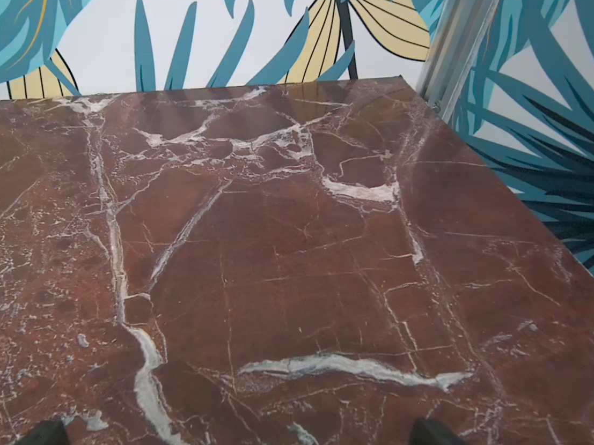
[request] camera to the spot at pixel x=581, y=274 distance pls
[a] 138mm
[b] 291mm
[reply] b
[request] Work out how far the spot at pixel x=398, y=58 is from the camera's viewpoint.
[a] 1336mm
[b] 2256mm
[c] 469mm
[d] 792mm
[reply] c
[request] please estimate depth for the spot at pixel x=140, y=166
[a] 311mm
[b] 881mm
[c] 440mm
[d] 623mm
[reply] a
[request] please estimate depth for the spot at pixel x=583, y=75
[a] 173mm
[b] 347mm
[reply] b
[request] Estimate the camera's range to the spot at pixel x=64, y=2.
[a] 74mm
[b] 327mm
[c] 155mm
[d] 689mm
[reply] b
